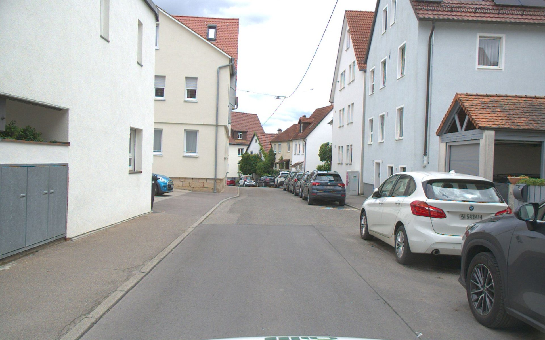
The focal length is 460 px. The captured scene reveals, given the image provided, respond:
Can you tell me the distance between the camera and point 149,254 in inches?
305

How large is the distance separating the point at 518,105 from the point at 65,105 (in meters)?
13.2

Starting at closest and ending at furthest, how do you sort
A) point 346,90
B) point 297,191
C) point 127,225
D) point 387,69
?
point 127,225 < point 387,69 < point 297,191 < point 346,90

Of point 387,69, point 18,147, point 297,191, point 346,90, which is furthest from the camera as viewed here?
point 346,90

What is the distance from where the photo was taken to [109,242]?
8.57 metres

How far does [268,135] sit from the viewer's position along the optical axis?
75536 millimetres

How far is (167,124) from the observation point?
26387 millimetres

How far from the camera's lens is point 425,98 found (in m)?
19.0

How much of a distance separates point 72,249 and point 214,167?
1909 centimetres

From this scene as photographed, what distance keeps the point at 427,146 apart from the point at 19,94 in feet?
52.2

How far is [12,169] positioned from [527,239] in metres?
6.47

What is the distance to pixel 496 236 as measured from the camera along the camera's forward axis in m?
4.64

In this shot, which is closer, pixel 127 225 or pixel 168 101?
pixel 127 225

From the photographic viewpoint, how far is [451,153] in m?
16.1

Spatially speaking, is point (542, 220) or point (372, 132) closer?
point (542, 220)

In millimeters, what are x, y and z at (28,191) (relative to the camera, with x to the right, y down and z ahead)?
(-3710, 351, 6838)

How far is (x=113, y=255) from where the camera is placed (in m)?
7.31

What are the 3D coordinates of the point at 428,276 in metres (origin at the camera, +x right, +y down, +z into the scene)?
(2.30, 1.58, 6.97)

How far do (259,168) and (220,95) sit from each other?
42325 mm

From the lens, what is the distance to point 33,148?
273 inches

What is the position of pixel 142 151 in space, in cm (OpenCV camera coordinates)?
(-377, -43, 1282)

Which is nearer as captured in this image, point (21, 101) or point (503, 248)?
point (503, 248)

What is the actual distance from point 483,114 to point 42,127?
12.0 metres
